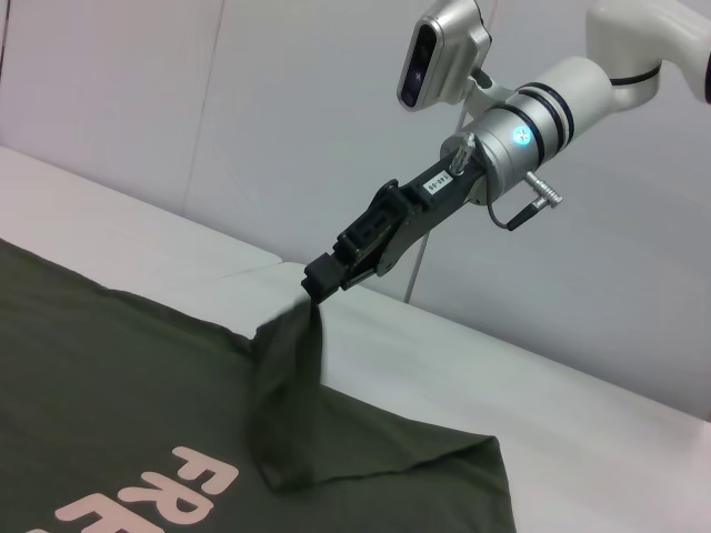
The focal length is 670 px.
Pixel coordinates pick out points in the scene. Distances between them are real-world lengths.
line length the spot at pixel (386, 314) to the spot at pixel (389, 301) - 54 millimeters
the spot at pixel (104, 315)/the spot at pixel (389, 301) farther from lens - the spot at pixel (389, 301)
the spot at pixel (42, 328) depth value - 538 millimeters
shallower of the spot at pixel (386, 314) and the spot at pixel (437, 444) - the spot at pixel (437, 444)
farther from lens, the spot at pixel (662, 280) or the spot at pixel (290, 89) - the spot at pixel (290, 89)
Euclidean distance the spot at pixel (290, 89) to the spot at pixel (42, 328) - 465 millimeters
